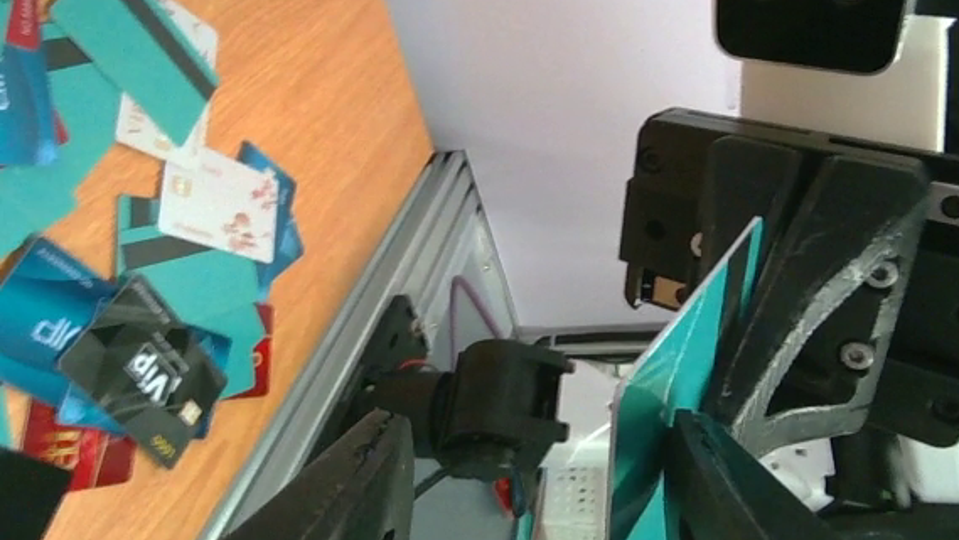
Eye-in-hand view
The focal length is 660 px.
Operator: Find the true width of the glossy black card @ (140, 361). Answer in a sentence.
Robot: The width across the glossy black card @ (140, 361) works out to 5.3 centimetres.
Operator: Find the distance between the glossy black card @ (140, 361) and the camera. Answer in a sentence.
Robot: The camera sees the glossy black card @ (140, 361) at a depth of 30.4 centimetres.
